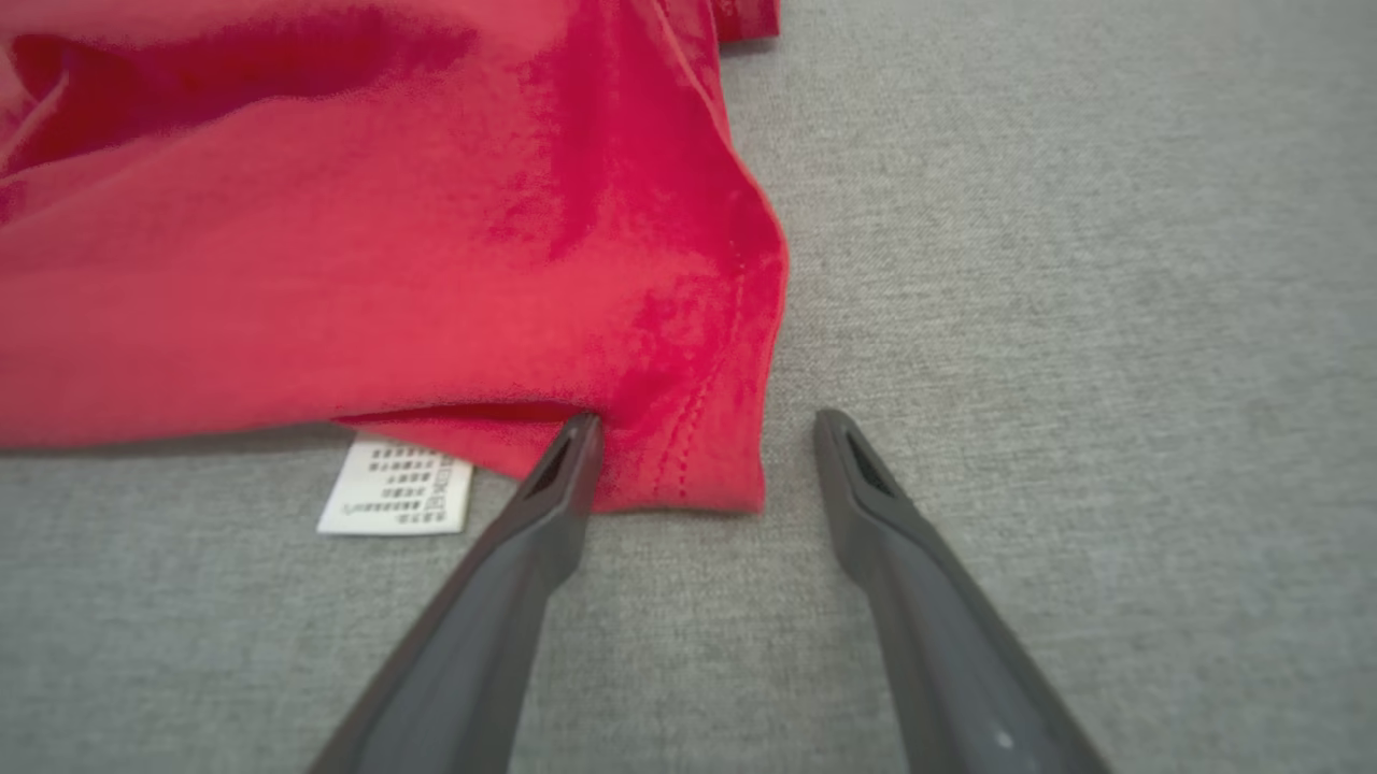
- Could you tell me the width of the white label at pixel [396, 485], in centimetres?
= 1.8
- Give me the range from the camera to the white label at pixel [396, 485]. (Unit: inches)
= 4.0
